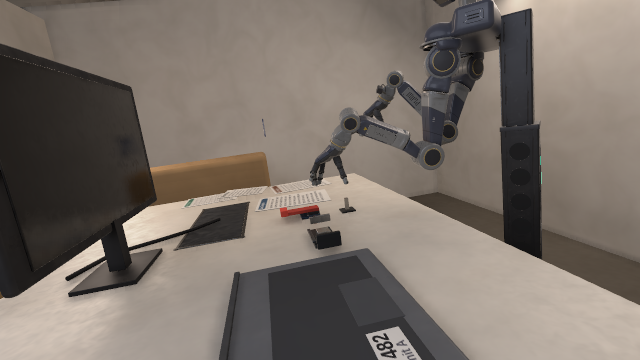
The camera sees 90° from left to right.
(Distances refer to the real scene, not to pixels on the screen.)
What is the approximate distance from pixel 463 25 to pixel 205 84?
3269 millimetres

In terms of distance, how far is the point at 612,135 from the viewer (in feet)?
6.837

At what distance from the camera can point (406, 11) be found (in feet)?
12.880

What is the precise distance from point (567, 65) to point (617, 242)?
49.76 inches

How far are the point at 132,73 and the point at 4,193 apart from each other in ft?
11.238

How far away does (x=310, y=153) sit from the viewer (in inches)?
156.65

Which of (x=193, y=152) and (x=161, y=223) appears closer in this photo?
(x=161, y=223)

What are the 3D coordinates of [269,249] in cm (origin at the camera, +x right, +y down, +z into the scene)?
(-16.7, 22.9, 106.6)

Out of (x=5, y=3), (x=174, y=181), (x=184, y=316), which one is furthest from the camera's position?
(x=5, y=3)

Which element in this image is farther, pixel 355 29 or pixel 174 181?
pixel 355 29

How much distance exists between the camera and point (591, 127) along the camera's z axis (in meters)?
2.208

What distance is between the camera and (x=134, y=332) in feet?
2.278

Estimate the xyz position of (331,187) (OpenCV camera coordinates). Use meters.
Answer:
(0.068, 0.044, 1.914)

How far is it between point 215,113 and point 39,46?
1.693 meters

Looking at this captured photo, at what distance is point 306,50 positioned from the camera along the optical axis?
149.03 inches

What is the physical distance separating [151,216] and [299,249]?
3.780 feet

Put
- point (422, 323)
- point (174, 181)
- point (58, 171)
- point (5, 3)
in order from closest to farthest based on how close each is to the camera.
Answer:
point (422, 323)
point (58, 171)
point (174, 181)
point (5, 3)

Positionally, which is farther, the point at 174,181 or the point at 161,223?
the point at 174,181

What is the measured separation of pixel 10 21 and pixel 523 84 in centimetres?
387.7

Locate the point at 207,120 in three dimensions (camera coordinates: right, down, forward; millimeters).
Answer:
(-1292, -683, 3707)

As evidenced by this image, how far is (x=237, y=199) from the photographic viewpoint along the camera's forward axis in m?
1.933

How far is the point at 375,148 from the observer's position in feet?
13.515

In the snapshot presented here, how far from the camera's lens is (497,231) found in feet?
9.250
